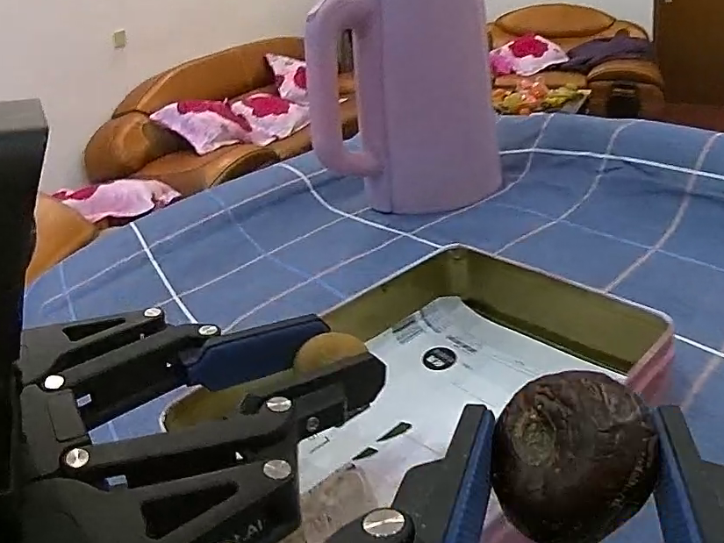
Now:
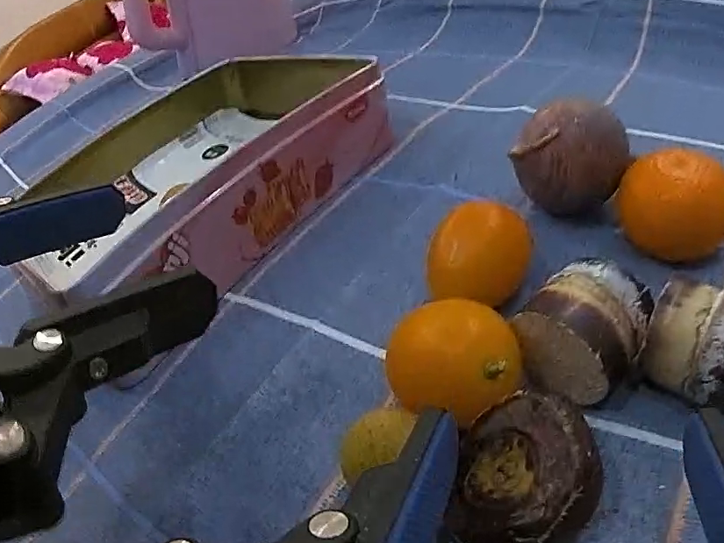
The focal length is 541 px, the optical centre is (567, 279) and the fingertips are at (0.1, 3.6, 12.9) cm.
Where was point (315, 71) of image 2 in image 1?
[586, 302]
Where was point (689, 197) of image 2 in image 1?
out of view
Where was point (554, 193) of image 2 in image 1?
out of view
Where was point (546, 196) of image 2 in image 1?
out of view
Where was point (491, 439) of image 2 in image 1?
out of view
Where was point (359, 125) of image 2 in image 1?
[649, 401]
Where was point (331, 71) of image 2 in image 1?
[602, 307]
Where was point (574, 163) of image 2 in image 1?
out of view
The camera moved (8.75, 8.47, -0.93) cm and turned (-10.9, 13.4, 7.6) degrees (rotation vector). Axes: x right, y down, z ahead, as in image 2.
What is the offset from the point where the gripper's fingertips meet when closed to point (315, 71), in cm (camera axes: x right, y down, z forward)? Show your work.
Same point in image 1: (586, 302)
Lens distortion: too large to triangulate
Depth by eye ≈ 27.4 cm
Right of the camera ≈ -14.7 cm
Down from the camera ≈ -12.2 cm
From the fingertips = (right, down, depth) - fingertips = (-14.7, -12.2, 27.4) - (0.1, 3.6, 12.9) = (-14.8, -15.8, 14.5) cm
Between the fingers? no
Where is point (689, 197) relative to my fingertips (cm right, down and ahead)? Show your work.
Same point in image 1: out of view, so can't triangulate
Depth by eye ≈ 18.7 cm
Right of the camera = (x - centre x) · depth / focal length = (689 - 567) · 18.7 / 541 = 4.2 cm
Down from the camera = (y - centre y) · depth / focal length = (197 - 279) · 18.7 / 541 = -2.8 cm
From the fingertips = (right, down, depth) - fingertips = (4.2, -2.8, 18.7) - (0.1, 3.6, 12.9) = (4.1, -6.4, 5.8) cm
Between the fingers? no
